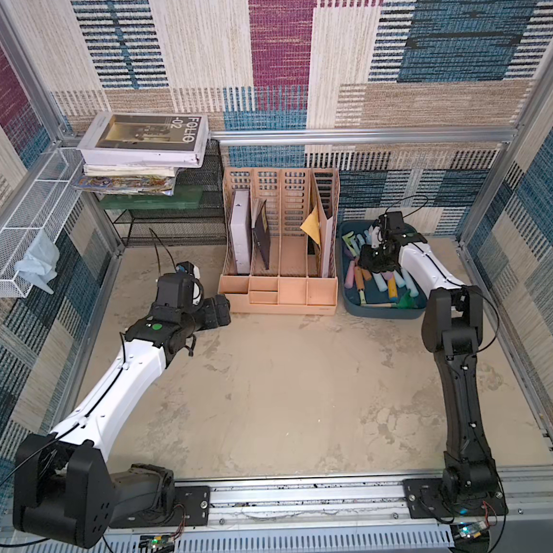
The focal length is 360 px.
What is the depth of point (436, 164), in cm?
106.8
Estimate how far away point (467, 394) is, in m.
0.676
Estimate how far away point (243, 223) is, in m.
0.983
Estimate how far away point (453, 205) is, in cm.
118.6
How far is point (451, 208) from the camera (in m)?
1.191
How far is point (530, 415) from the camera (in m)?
0.877
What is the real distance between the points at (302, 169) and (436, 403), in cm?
72.0
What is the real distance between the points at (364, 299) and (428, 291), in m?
0.344
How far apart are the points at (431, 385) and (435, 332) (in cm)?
30.5
